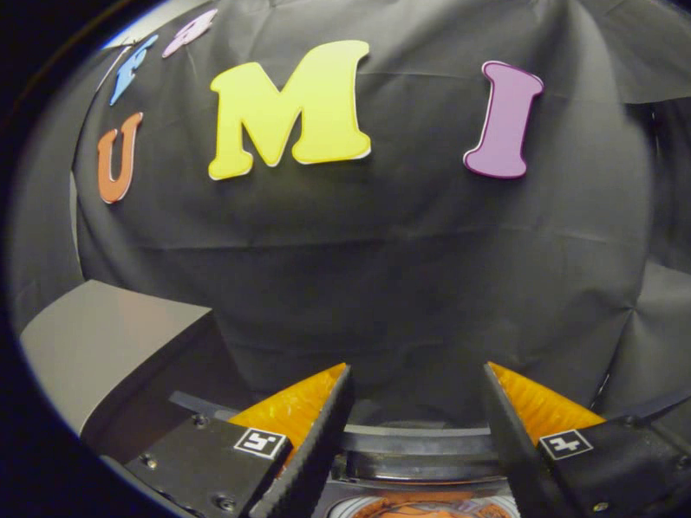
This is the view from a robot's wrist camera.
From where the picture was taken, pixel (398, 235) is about 47.5 cm away.
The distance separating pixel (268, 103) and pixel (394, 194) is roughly 32.1 cm.
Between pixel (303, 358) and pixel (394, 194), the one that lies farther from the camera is pixel (303, 358).
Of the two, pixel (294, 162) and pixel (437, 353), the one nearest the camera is pixel (294, 162).
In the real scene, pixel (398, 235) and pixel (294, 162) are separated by 23.9 cm, point to point.
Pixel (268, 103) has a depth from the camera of 43.1 cm.
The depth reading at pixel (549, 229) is 39.2 cm.
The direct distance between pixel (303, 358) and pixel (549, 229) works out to 60.2 cm.
